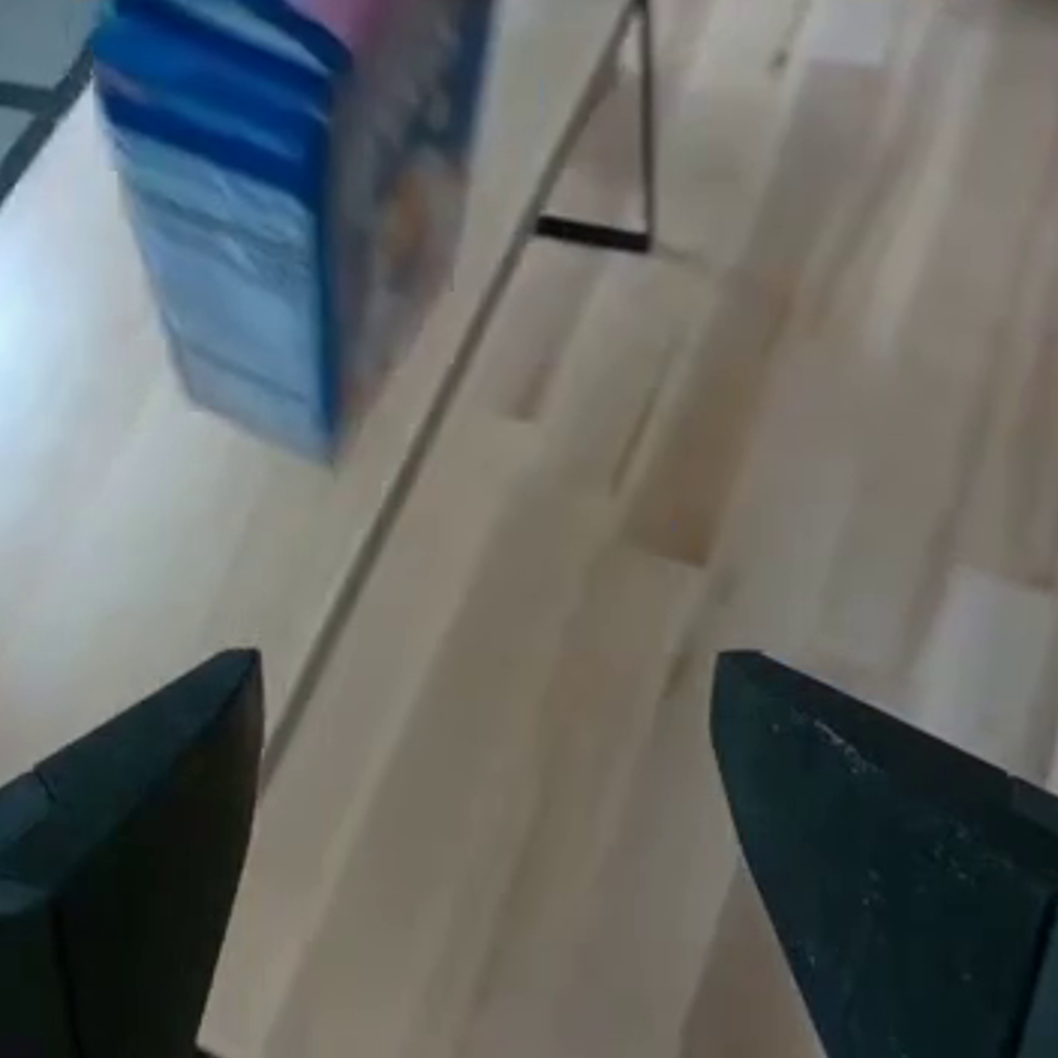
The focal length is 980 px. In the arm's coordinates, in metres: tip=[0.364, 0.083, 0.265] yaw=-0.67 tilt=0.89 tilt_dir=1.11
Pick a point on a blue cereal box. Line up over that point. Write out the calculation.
Blue cereal box: pixel (290, 85)
Spot straight below the gripper: (634, 953)
Error right in the image ~ -0.023 m
Error up in the image ~ 0.087 m
Image right, in the arm's axes = (cos(yaw), sin(yaw)) = (cos(-0.67), sin(-0.67)) = (0.784, -0.621)
Image up, in the arm's axes = (-sin(yaw), cos(yaw)) = (0.621, 0.784)
Move = error right * image right + error up * image up = -0.023 * (0.784, -0.621) + 0.087 * (0.621, 0.784) = (0.036, 0.082) m
Target = tip + move = (0.364, 0.083) + (0.036, 0.082) = (0.400, 0.165) m
Length of the move = sqrt(0.036**2 + 0.082**2) = 0.090 m
Already lined up (within 0.02 m)? 0.090 >= 0.02, so no
